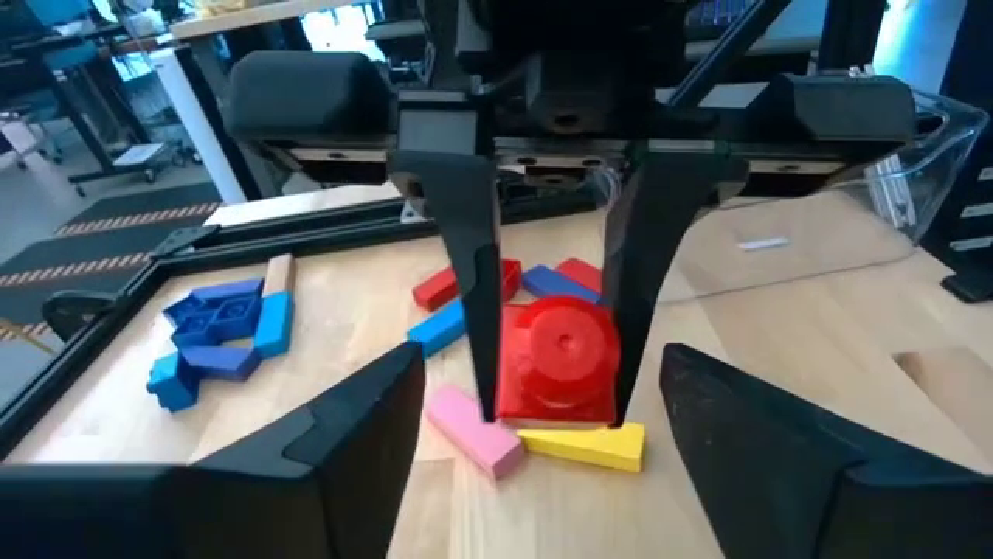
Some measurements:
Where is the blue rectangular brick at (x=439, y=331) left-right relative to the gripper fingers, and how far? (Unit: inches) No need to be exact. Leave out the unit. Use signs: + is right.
-2
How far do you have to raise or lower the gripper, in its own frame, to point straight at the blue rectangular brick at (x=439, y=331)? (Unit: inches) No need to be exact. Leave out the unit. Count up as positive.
-4
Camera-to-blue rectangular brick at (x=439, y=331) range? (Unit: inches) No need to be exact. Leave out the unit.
15
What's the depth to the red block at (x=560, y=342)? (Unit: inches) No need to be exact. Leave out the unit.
5
